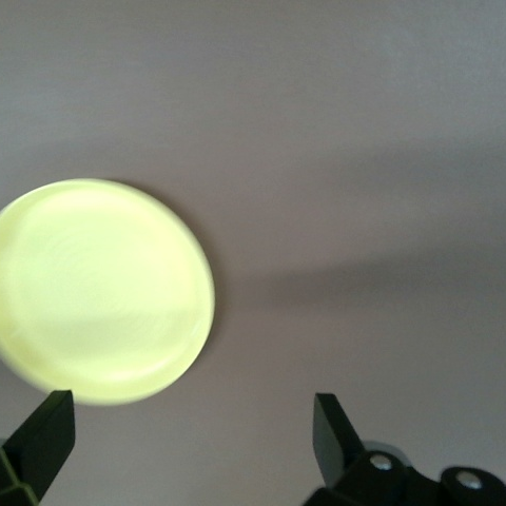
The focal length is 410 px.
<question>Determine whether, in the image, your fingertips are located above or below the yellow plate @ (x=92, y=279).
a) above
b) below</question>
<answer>b)</answer>
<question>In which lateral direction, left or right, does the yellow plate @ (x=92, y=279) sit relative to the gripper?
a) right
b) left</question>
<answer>b)</answer>
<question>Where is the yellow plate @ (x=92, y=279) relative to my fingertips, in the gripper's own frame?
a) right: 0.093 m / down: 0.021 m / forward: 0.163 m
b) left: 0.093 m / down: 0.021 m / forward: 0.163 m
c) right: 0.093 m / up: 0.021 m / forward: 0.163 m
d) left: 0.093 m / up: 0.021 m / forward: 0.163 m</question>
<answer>d)</answer>
